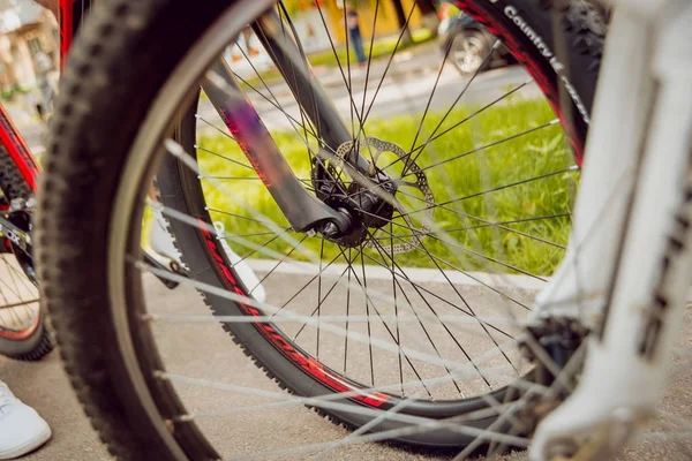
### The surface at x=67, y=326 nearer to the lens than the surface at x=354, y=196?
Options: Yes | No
Yes

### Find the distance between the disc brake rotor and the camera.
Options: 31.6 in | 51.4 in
51.4 in

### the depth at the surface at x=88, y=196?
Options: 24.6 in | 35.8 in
35.8 in

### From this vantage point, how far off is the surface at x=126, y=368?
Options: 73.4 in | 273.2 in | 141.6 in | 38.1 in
38.1 in

